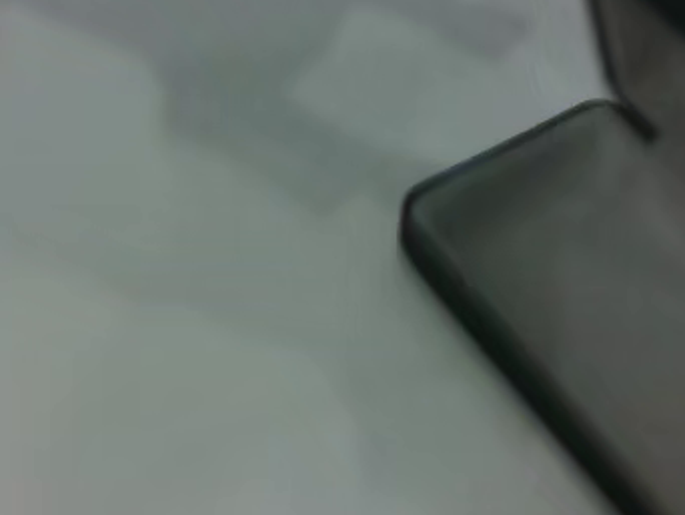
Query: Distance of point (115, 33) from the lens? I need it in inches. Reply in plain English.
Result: The depth of point (115, 33) is 14.1 inches.
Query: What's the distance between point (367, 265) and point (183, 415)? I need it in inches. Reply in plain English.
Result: The direct distance between point (367, 265) and point (183, 415) works out to 2.5 inches.
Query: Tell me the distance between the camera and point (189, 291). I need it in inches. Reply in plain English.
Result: The z-distance from the camera to point (189, 291) is 11.9 inches.
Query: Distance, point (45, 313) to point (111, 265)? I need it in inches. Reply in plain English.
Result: Between point (45, 313) and point (111, 265), the distance is 0.8 inches.
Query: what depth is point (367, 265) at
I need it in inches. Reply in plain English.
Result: By my estimate, point (367, 265) is 12.2 inches from the camera.
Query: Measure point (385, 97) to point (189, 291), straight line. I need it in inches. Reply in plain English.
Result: The real-world distance between point (385, 97) and point (189, 291) is approximately 3.4 inches.
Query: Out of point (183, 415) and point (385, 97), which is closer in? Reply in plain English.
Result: Comparing point (183, 415) and point (385, 97), the smaller distance from the camera belongs to point (183, 415).
